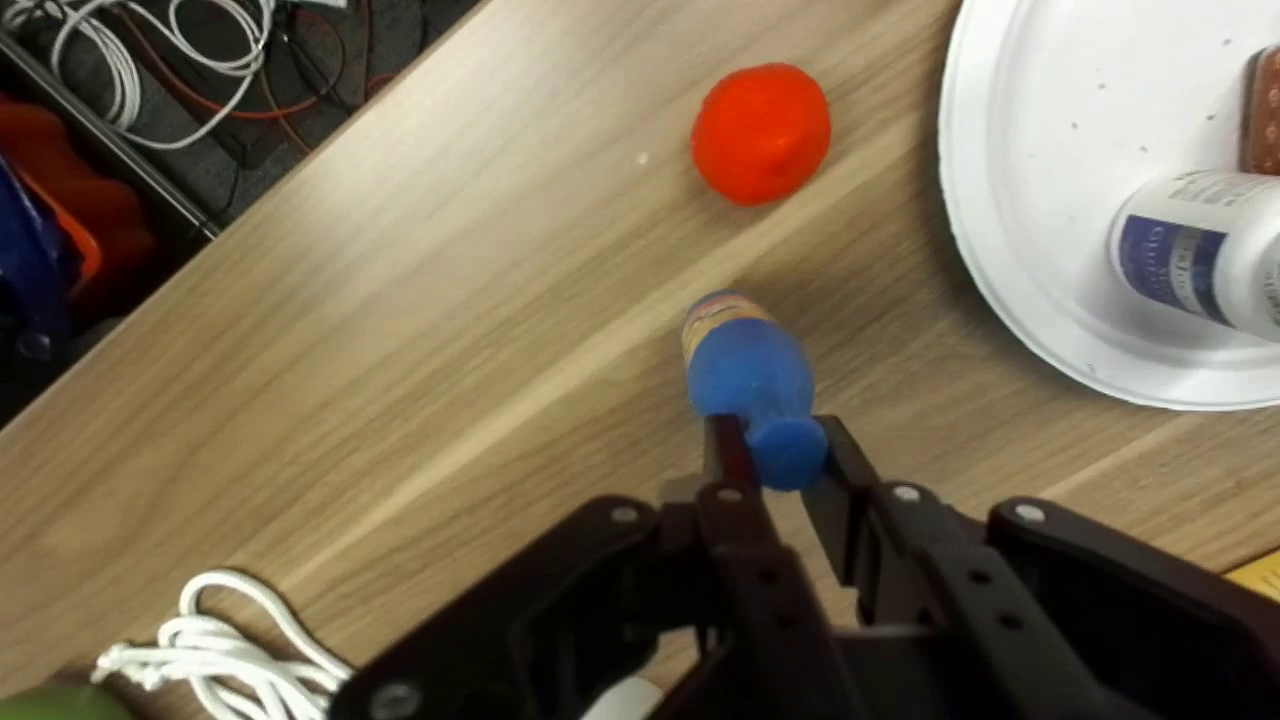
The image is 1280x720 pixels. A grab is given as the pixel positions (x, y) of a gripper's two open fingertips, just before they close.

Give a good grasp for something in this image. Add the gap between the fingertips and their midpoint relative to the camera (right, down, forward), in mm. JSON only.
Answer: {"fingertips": [[717, 228], [798, 30]], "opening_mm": 67, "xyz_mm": [38, -77, 244]}

